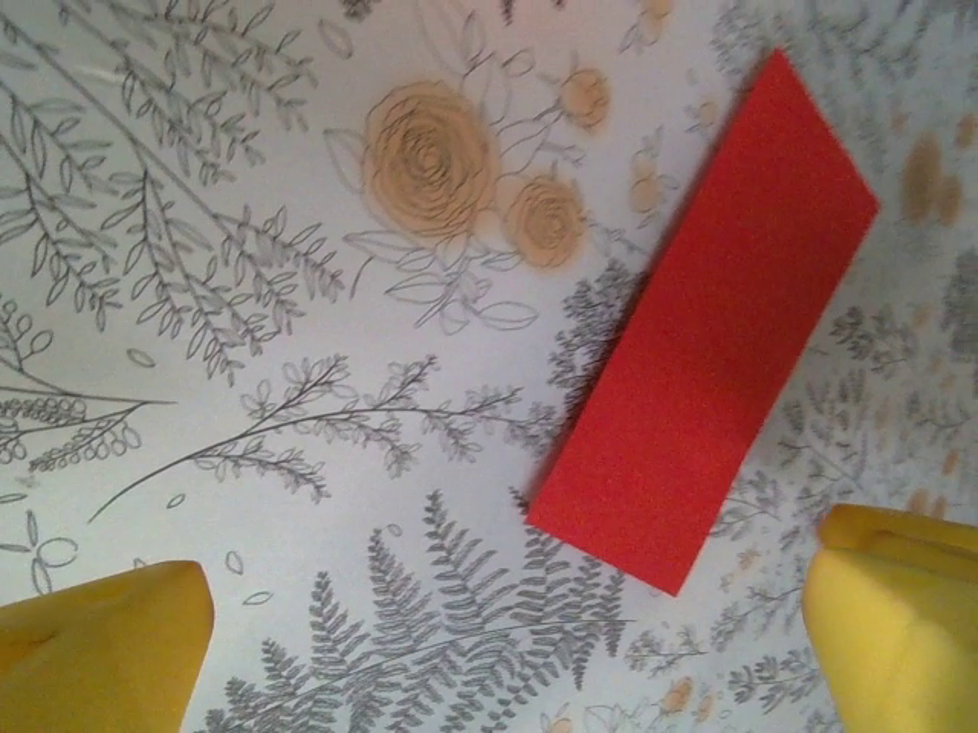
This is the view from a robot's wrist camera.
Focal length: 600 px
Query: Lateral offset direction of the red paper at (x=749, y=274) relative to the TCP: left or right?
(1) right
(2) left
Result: (1) right
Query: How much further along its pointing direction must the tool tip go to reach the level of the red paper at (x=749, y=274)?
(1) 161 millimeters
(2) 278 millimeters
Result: (1) 161 millimeters
